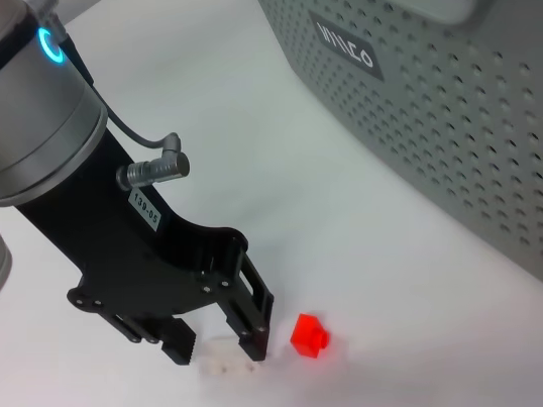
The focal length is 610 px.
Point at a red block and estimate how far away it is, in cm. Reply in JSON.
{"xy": [309, 334], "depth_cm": 29.8}
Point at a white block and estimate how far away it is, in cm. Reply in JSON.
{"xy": [225, 359], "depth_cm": 32.3}
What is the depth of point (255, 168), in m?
0.406
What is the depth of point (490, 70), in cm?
19.6
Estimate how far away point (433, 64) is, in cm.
22.2
